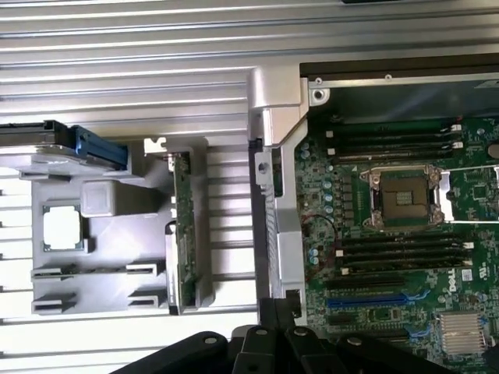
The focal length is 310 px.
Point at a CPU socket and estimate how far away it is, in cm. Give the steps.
Position in the image: (404, 191)
Opposite edges: (370, 201), (437, 195)
Size in the image = √((437 − 370)² + (201 − 195)²) = 67 px
Real size ≈ 7.9 cm
Depth = focal length × real size ÷ size in the image = 310 × 7.9 ÷ 67 = 36.6 cm
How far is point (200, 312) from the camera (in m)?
0.373
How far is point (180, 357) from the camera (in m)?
0.091
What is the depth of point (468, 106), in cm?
30.9
